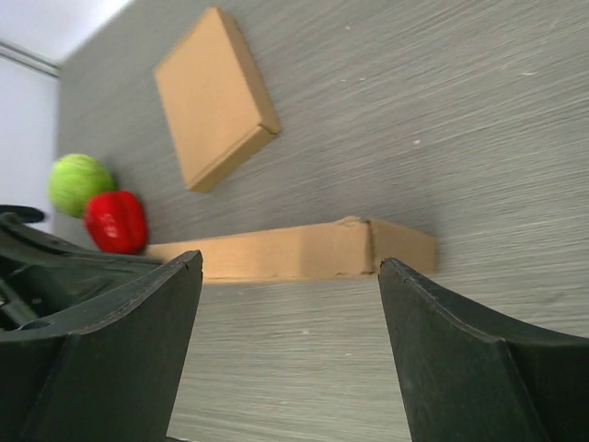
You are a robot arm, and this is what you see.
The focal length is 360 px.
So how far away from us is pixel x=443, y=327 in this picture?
Approximately 86 mm.

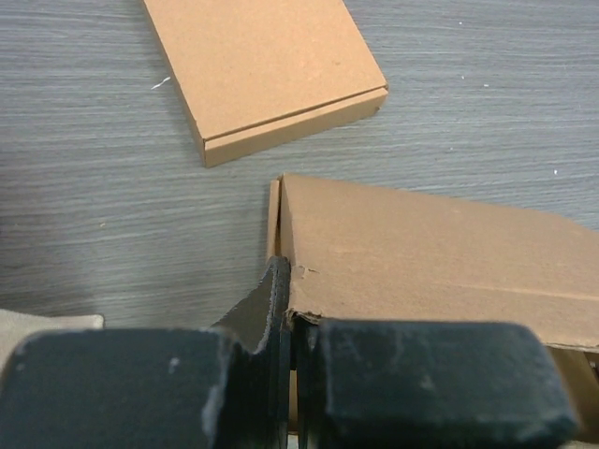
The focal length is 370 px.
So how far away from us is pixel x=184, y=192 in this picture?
Approximately 236 mm.

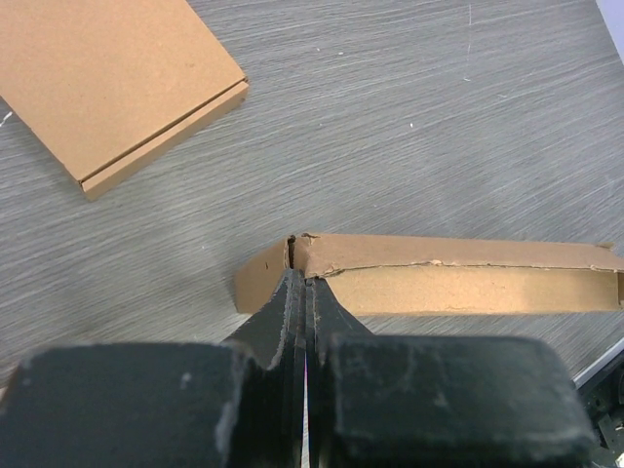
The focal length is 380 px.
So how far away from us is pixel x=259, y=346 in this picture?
Approximately 79 mm.

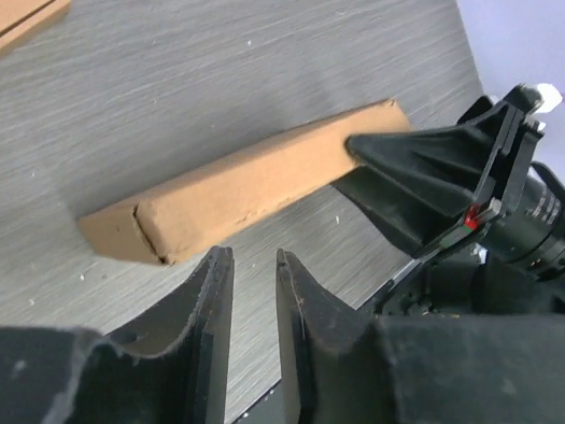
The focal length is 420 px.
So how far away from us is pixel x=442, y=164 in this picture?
Approximately 261 mm.

